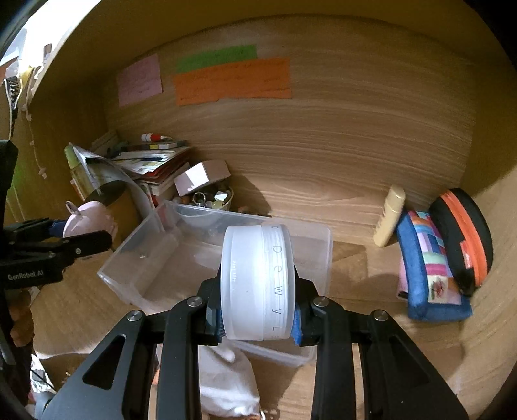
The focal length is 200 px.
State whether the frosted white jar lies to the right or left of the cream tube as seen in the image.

Left.

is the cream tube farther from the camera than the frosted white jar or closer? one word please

Farther.

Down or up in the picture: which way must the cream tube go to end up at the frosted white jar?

Down.

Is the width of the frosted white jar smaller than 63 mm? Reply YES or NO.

YES.

